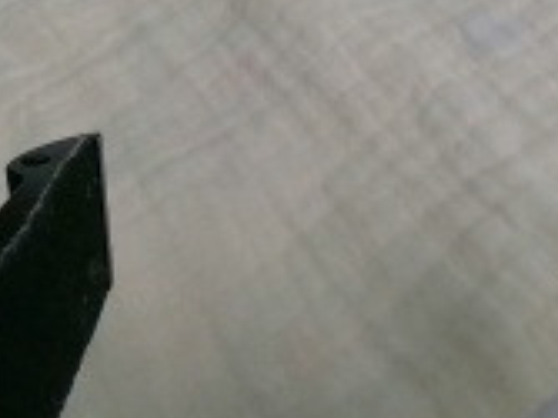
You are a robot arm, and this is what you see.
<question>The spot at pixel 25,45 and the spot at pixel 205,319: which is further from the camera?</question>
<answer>spot at pixel 25,45</answer>
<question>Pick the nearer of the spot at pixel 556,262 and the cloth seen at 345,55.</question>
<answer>spot at pixel 556,262</answer>
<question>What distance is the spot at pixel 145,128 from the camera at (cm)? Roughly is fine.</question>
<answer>17</answer>
